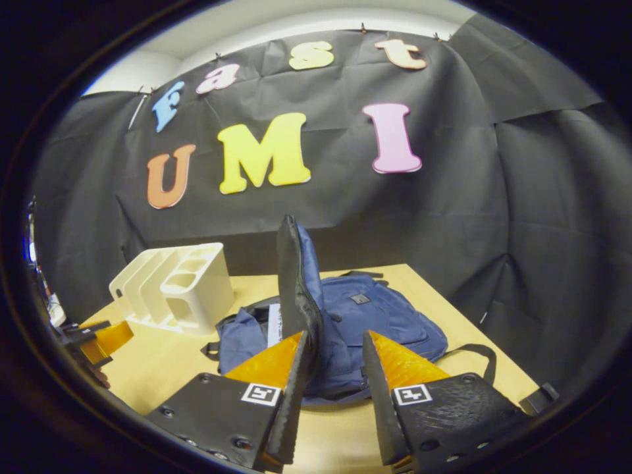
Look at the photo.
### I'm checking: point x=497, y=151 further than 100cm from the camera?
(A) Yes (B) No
B

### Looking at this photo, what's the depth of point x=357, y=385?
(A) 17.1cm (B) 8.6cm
A

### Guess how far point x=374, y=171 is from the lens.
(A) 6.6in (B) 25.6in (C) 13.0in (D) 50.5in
B

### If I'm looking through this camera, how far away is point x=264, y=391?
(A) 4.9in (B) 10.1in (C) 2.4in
C

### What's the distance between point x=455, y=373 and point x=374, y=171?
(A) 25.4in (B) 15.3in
A

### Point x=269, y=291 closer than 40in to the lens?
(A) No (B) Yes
B

